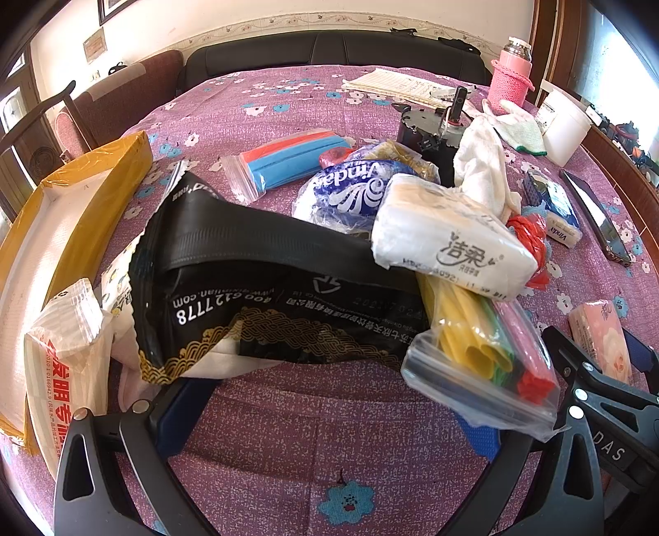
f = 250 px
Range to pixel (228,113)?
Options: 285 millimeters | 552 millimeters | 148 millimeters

285 millimeters

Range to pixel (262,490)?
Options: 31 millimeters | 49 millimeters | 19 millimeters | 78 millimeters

78 millimeters

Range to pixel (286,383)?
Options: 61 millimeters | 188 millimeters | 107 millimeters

107 millimeters

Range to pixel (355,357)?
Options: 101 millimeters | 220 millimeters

101 millimeters

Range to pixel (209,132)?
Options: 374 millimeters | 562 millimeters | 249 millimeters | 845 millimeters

249 millimeters

